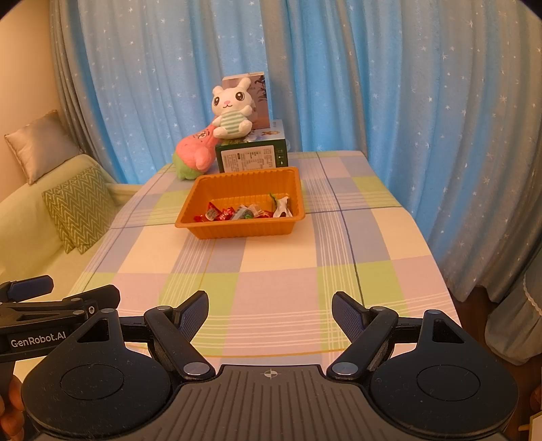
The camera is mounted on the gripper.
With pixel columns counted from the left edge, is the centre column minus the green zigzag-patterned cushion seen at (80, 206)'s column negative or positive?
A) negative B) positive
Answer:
B
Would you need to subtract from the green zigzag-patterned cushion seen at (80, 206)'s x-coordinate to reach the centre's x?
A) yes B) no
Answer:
B
